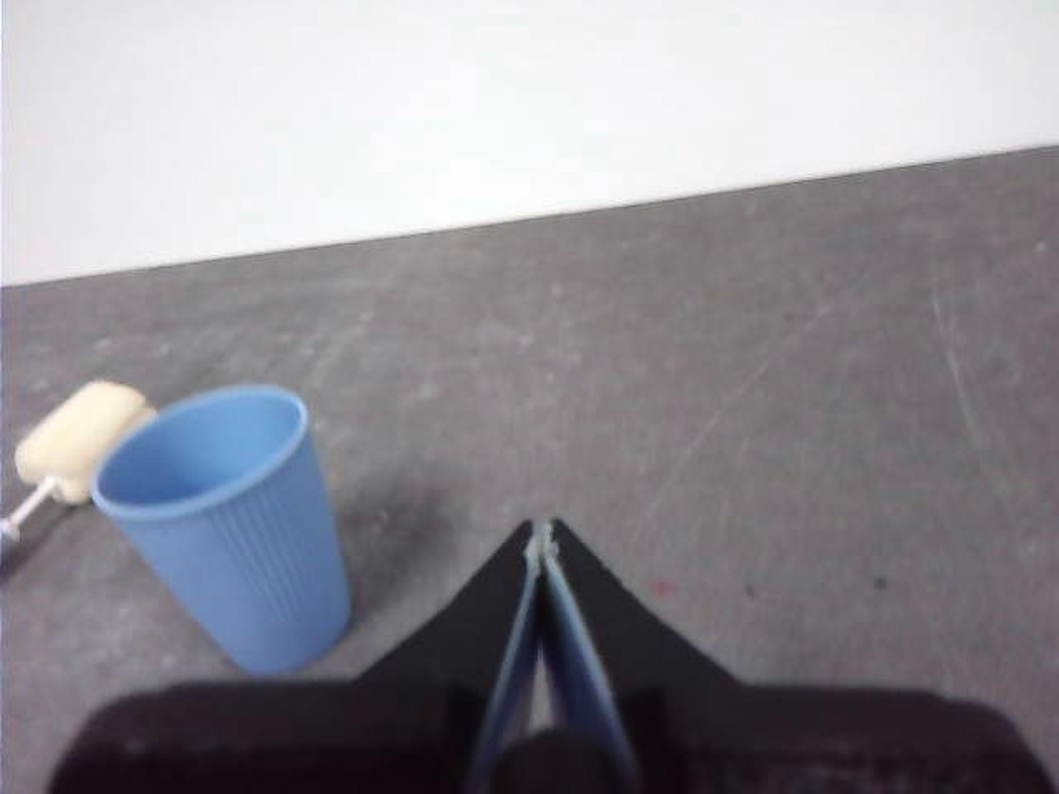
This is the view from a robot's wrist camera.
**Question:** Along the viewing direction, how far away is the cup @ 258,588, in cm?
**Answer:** 29.4cm

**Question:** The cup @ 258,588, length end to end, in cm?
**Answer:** 12.2cm

